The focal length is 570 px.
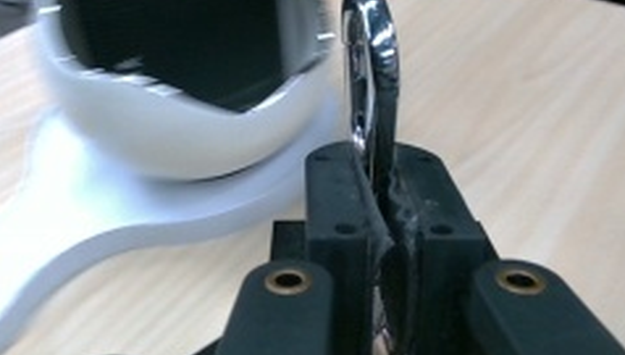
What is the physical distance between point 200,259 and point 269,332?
0.680ft

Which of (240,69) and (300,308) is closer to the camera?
(300,308)

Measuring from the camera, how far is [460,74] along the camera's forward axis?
1.166 ft

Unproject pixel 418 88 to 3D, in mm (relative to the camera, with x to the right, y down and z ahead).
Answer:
(66, -55, 349)

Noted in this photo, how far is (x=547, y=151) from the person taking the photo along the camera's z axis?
30.2 cm

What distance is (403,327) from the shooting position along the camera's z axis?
3.29 inches

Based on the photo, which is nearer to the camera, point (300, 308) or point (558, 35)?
point (300, 308)

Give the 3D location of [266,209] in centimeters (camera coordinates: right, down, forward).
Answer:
(-2.2, 1.5, 27.7)

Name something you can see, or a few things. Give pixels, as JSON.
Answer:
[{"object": "shiny metal clip", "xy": [371, 72]}]

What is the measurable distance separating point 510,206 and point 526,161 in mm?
35

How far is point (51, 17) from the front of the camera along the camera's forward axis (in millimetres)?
228

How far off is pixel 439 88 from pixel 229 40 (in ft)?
0.46

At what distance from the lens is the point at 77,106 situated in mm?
233

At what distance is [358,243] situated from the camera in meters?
0.08

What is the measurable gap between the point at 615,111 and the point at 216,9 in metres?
0.23

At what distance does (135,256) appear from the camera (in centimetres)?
26.6

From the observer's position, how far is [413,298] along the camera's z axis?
0.263 feet

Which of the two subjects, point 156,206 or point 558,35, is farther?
point 558,35
